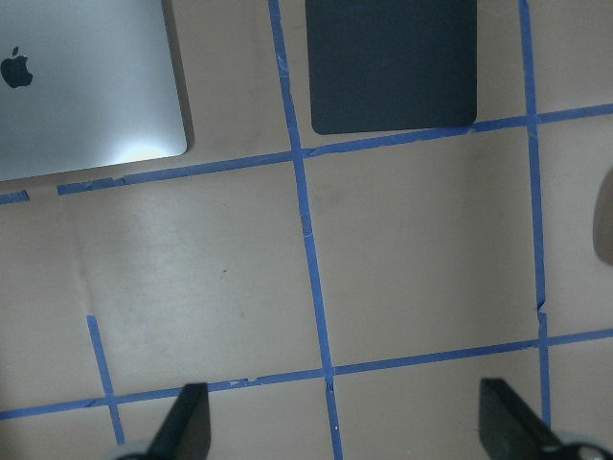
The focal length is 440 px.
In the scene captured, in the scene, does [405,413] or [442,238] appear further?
[405,413]

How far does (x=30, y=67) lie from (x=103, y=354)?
0.306 metres

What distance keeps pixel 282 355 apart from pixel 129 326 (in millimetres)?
170

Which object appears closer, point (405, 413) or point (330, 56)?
point (330, 56)

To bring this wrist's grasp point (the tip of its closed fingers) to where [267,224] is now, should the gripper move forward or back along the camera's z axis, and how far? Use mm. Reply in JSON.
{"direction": "forward", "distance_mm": 306}

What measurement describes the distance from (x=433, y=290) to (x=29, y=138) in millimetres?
445

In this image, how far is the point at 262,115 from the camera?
446mm

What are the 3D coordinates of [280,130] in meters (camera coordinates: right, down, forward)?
(-0.033, -0.098, 0.449)

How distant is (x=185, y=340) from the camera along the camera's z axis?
487 mm

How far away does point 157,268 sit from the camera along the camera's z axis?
0.474 meters

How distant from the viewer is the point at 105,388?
49.7cm

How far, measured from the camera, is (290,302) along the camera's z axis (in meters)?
0.480

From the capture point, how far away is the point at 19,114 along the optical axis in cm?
43.8

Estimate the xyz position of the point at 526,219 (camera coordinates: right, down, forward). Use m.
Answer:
(0.224, -0.007, 0.464)

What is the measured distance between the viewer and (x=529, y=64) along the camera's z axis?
1.437ft

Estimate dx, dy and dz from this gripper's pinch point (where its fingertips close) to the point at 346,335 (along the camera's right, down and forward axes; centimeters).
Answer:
(2.6, 6.0, 32.7)

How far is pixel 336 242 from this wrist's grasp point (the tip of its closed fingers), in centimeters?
31.2

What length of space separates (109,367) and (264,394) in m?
0.175

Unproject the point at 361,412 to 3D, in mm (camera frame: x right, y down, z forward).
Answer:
(56, 211, 502)

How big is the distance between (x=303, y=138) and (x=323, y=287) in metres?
0.158

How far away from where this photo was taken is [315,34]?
1.421 feet

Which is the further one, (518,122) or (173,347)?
(173,347)

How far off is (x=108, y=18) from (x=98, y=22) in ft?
0.036

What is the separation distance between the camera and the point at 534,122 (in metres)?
0.447

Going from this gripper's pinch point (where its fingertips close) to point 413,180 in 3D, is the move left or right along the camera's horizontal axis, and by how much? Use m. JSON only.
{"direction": "right", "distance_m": 0.093}
